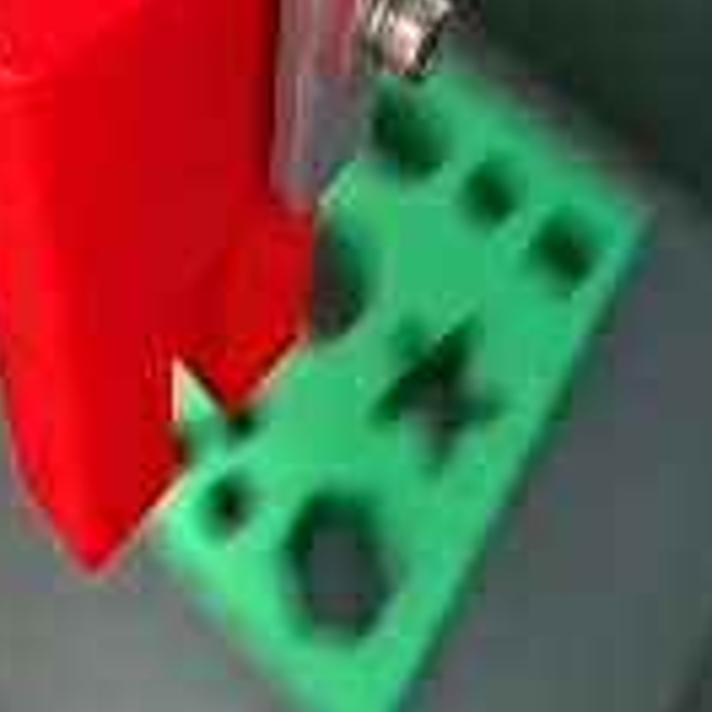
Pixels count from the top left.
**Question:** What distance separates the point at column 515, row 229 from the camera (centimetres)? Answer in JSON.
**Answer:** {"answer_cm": 42.1}

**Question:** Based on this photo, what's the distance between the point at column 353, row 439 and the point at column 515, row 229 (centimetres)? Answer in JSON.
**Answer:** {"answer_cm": 11.1}

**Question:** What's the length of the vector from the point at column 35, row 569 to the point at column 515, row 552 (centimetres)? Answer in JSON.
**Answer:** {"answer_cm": 24.0}

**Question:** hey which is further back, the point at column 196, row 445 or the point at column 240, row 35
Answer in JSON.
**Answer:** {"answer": "point at column 196, row 445"}

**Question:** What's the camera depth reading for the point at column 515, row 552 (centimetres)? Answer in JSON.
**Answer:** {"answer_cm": 43.5}

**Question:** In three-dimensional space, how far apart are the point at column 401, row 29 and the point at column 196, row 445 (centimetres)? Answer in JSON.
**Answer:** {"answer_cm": 29.9}

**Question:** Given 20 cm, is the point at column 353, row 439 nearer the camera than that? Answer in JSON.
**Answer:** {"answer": false}

